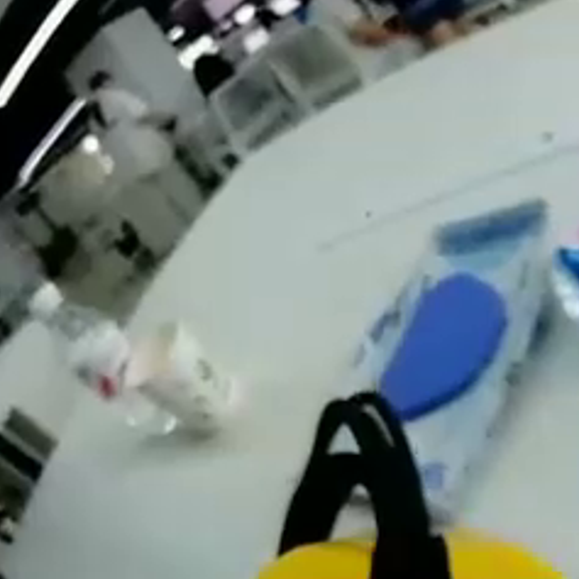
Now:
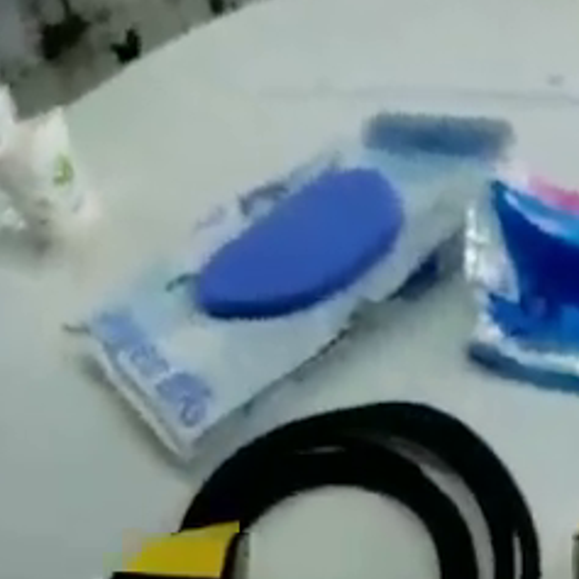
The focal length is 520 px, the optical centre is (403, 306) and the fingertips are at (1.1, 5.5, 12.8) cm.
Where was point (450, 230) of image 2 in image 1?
[543, 293]
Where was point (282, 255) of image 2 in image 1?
[432, 360]
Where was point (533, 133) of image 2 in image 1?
[555, 190]
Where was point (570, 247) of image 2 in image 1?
out of view
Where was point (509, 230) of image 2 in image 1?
out of view
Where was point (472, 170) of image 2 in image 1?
[533, 243]
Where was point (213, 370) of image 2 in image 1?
[435, 453]
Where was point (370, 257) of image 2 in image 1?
[497, 333]
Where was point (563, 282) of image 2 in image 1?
out of view
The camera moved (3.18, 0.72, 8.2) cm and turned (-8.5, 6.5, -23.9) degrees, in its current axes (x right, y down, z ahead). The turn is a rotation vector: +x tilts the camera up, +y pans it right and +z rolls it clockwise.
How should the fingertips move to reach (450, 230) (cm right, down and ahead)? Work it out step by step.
Same point in image 1: (543, 293)
Lens distortion: small
With the camera's turn undone = (543, 293) rotated by (8.5, -6.5, 23.9) degrees = (493, 264)
Parallax in x = 493 - 450 = 43 px
Pixels from centre = 493 - 403 = 90 px
Depth = (focal length * move right - pixels from centre * move ahead) / parallax = (520 * 3.18 - 90 * 8.2) / 43 = (1653.6 - 738) / 43 = 915.6 / 43 = 21.3 cm
Right of the camera = (x - centre x) * depth / focal length = (450 - 403) * 21.3 / 520 = 1.9 cm
Down from the camera = (y - centre y) * depth / focal length = (230 - 306) * 21.3 / 520 = -3.1 cm
From the fingertips = (right, down, depth) - fingertips = (1.9, -3.1, 21.3) - (1.1, 5.5, 12.8) = (0.8, -8.6, 8.5) cm
Between the fingers? no
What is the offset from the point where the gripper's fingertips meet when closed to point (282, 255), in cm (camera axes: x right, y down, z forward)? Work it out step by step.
Same point in image 1: (432, 360)
Lens distortion: small
With the camera's turn undone = (432, 360) rotated by (8.5, -6.5, 23.9) degrees = (366, 280)
Parallax in x = 366 - 282 = 84 px
Pixels from centre = 366 - 403 = -37 px
Depth = (focal length * move right - pixels from centre * move ahead) / parallax = (520 * 3.18 - (-37) * 8.2) / 84 = (1653.6 - (-303.4)) / 84 = 1957 / 84 = 23.3 cm
Right of the camera: about -5.6 cm
Down from the camera: about -2.3 cm
From the fingertips = (right, down, depth) - fingertips = (-5.6, -2.3, 23.3) - (1.1, 5.5, 12.8) = (-6.7, -7.8, 10.5) cm
Between the fingers? no
